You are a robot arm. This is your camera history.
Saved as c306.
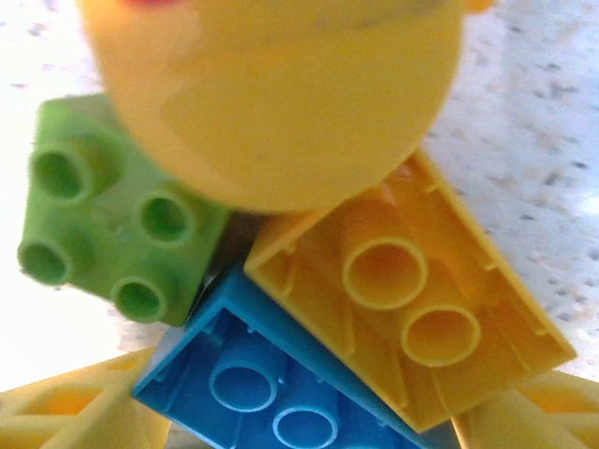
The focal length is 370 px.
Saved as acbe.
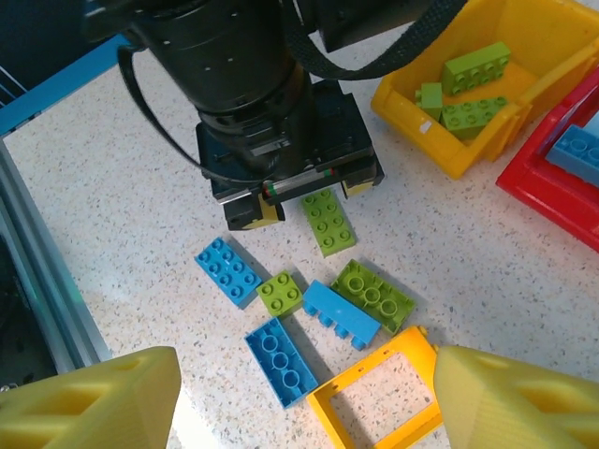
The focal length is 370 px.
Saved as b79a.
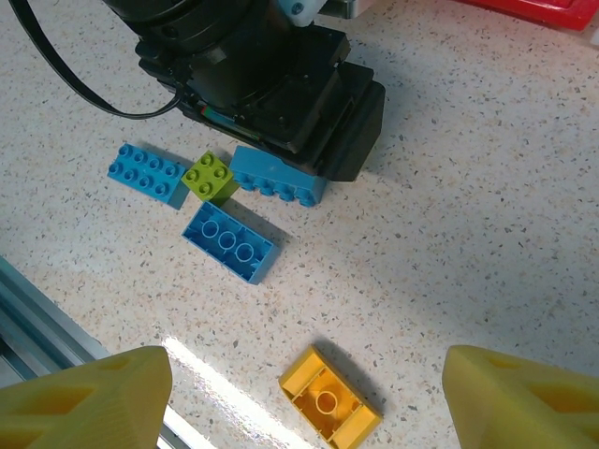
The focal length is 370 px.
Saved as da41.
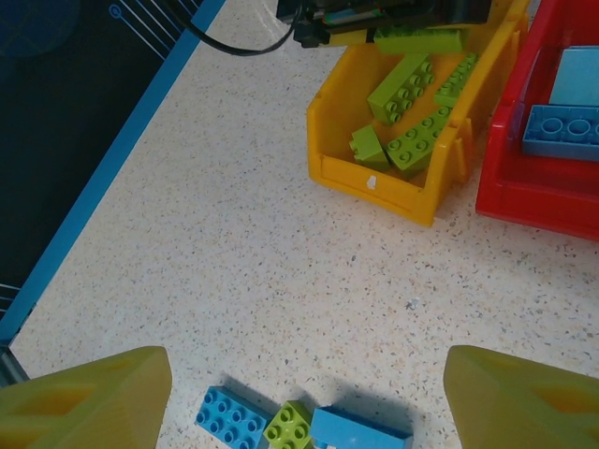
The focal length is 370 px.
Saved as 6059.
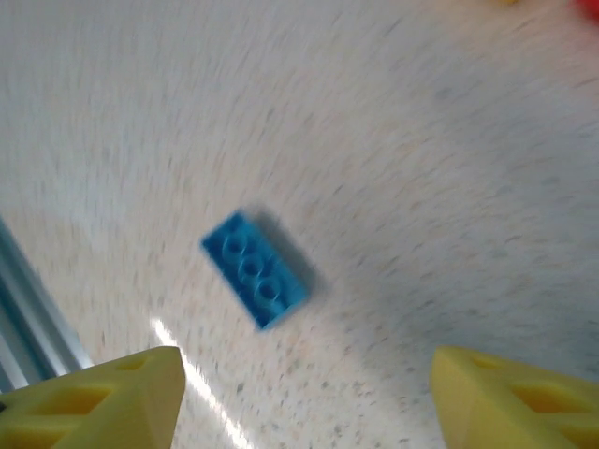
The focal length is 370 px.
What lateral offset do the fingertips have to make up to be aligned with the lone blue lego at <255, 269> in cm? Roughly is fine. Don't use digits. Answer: Three centimetres to the left.
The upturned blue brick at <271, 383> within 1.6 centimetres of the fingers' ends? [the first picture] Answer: Nope.
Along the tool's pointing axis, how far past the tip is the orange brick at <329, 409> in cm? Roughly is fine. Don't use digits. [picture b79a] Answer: Eight centimetres.
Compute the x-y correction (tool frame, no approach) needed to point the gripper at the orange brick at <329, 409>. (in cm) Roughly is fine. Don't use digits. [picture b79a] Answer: Two centimetres to the right and twelve centimetres down.
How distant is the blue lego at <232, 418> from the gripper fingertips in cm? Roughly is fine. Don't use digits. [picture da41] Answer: Twenty-three centimetres.
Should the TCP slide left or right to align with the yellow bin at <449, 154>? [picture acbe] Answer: Right.
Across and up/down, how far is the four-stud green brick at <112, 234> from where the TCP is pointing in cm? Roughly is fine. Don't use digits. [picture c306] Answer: Three centimetres to the left and four centimetres up.
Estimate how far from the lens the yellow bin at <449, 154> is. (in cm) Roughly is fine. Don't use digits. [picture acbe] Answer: Thirty-two centimetres.
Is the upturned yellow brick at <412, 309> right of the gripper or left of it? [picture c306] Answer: Right.
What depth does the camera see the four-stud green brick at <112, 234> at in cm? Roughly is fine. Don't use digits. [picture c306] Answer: Six centimetres.
